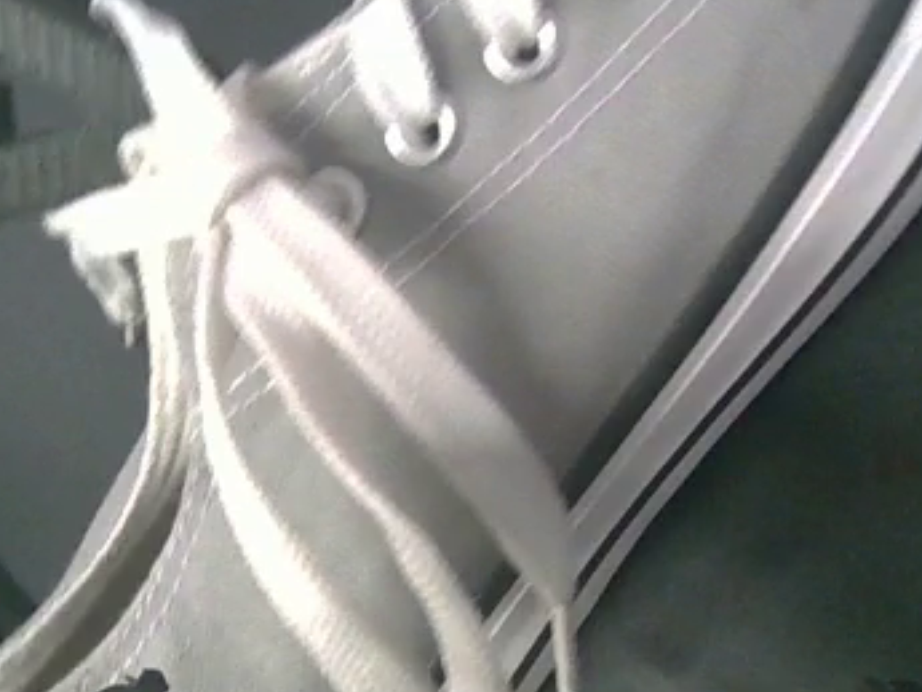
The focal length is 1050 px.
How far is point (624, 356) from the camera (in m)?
0.134
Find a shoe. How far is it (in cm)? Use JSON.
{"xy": [458, 268], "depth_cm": 13.6}
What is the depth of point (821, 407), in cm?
14.8
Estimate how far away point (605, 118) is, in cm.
13.0
